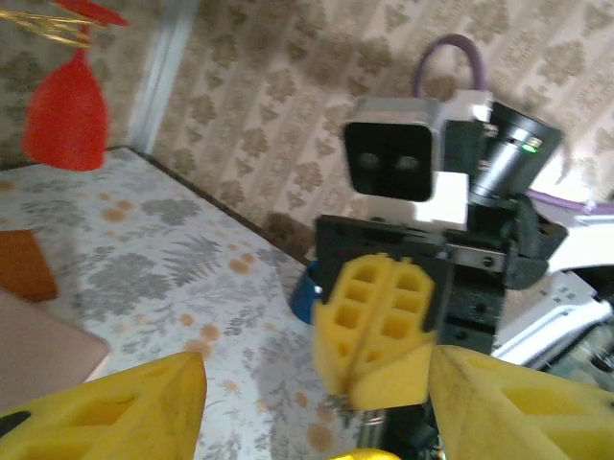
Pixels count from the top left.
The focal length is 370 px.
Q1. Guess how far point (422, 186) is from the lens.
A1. approx. 17.1 cm

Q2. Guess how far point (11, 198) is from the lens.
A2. approx. 57.3 cm

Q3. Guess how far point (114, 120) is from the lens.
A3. approx. 80.4 cm

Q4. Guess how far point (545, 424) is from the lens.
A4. approx. 5.9 cm

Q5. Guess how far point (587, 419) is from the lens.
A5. approx. 5.9 cm

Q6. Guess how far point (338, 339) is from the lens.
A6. approx. 14.5 cm

